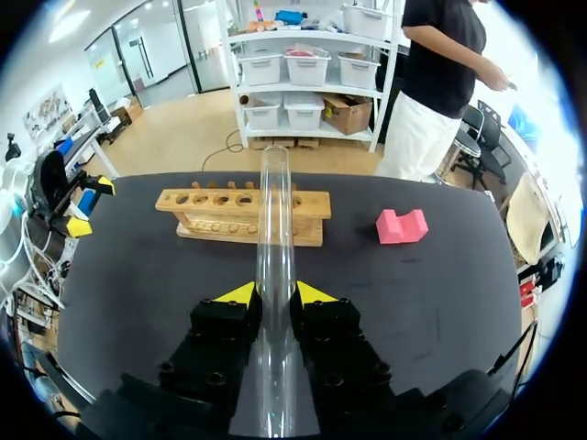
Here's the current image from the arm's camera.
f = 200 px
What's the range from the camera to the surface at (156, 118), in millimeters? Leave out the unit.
2381
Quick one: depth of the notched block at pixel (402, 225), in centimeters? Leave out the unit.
27.7
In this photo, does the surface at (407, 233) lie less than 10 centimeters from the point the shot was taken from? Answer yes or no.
No.
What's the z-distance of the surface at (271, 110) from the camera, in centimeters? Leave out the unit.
135.4
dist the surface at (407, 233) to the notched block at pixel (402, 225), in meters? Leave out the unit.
0.018
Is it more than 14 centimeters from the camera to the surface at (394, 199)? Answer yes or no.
Yes.
